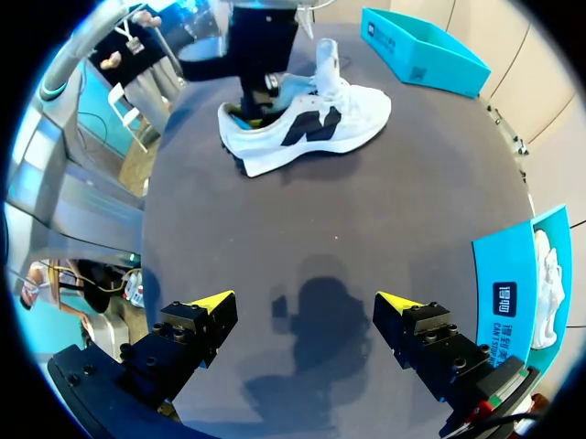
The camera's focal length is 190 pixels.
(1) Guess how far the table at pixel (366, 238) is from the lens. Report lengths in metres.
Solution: 0.269 meters
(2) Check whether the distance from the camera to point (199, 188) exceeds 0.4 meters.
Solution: Nope
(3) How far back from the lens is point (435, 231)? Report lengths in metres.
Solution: 0.260 meters
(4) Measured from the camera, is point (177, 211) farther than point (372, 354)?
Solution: Yep
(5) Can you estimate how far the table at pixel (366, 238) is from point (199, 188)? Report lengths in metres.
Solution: 0.303 meters
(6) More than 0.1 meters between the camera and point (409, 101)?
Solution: Yep
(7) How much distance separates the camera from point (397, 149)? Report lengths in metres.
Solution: 0.299 meters
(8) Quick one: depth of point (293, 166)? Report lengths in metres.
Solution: 0.307 meters
